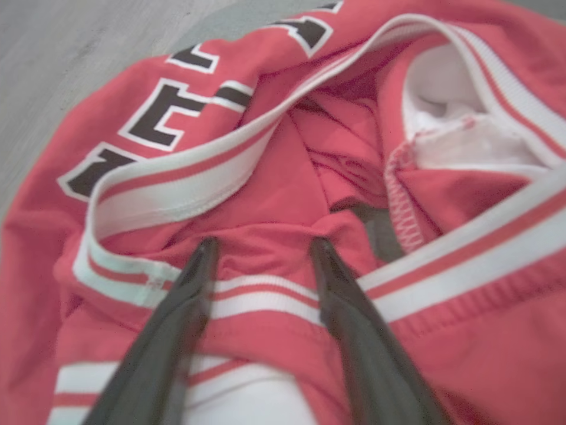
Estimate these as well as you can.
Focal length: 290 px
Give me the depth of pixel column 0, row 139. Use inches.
23.5
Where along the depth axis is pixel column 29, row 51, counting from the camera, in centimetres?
72.5
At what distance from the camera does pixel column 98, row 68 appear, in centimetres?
69.3
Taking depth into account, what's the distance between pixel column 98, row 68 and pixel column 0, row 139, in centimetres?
27.9
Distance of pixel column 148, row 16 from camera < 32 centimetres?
No.
